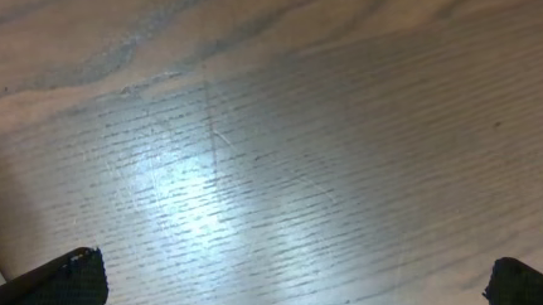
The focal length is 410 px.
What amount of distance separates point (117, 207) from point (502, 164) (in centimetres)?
21.6

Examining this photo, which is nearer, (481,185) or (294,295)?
(481,185)

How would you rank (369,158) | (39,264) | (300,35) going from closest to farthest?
(300,35) < (369,158) < (39,264)

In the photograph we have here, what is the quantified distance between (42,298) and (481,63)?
0.204 meters

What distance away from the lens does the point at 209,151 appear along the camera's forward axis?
0.216m

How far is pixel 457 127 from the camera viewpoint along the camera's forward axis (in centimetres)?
21.4

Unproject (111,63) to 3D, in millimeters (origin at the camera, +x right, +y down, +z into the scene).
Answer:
(-75, -42, 193)

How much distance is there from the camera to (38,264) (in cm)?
24.3

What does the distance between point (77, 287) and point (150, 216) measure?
143 mm

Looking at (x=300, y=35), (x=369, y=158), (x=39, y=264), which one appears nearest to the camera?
(x=300, y=35)

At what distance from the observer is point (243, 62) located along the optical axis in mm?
195

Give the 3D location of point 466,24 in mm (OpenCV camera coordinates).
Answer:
(95, -62, 190)

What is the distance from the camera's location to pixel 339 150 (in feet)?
0.715

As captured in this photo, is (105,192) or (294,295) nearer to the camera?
(105,192)

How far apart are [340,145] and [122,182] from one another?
11.7 cm

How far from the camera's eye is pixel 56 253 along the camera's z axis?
240mm

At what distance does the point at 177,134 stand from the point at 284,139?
0.179 ft

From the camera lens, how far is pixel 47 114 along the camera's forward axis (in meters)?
0.203

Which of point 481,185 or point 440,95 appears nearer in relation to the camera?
point 440,95

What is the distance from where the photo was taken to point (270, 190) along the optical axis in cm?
22.8

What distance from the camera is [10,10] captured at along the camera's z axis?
181mm

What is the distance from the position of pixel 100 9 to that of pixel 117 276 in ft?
0.501

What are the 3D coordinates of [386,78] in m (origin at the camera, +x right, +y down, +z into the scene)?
(0.058, -0.037, 0.201)
